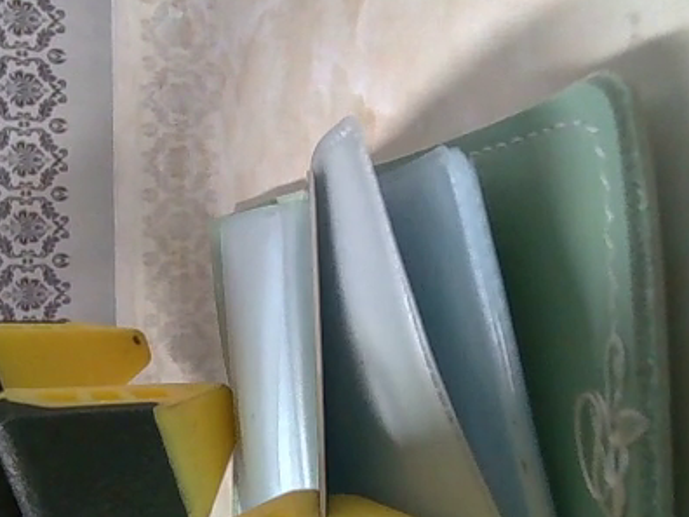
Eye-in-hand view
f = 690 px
Along the viewing direction, how far away is the spot at (512,270)? Reply in plain English. Answer: Close to 8.2 cm.
what's the real distance the spot at (197,72) to the spot at (195,256)
Reply in plain English. Answer: About 6.9 cm apart.
Tell me how far into the scene the spot at (195,256) sits, measured from the camera. Reply in plain English. Answer: The camera is 26.3 cm from the spot at (195,256).
what depth is the spot at (197,72) at
Reply in plain English. Answer: Looks like 25.1 cm.
